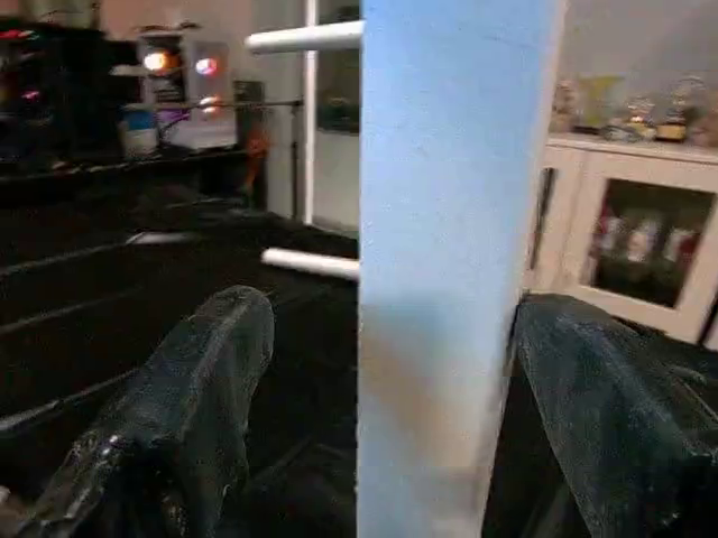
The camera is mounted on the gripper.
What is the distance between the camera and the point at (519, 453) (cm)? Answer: 40.4 cm or so.
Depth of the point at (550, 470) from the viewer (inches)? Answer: I'd say 15.2 in.
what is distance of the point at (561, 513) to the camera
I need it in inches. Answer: I'd say 13.7 in.
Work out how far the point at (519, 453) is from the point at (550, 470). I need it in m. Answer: Approximately 0.028 m.
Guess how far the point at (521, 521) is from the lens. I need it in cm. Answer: About 34.0 cm.
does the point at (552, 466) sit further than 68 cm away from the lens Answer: No
